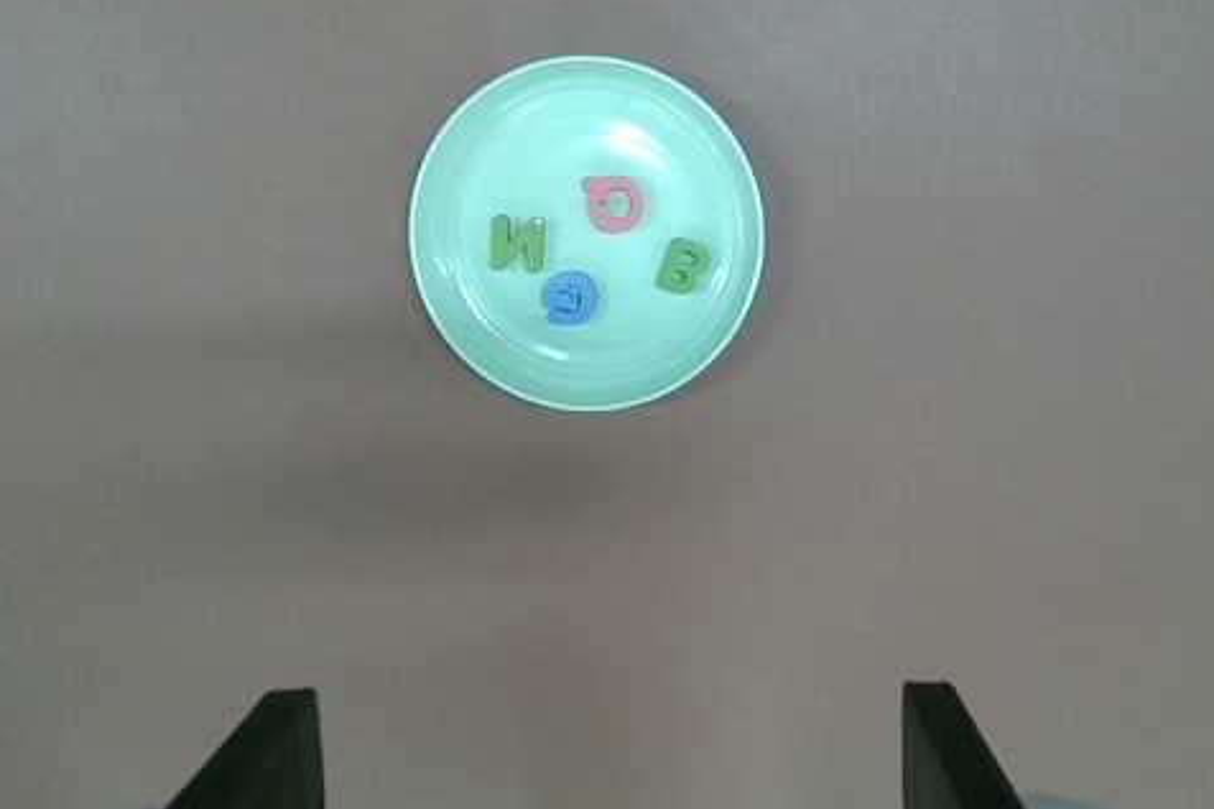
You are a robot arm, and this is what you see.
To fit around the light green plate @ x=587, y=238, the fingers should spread 198 mm.
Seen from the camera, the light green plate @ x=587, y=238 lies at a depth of 572 mm.
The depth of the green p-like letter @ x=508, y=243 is 572 mm.
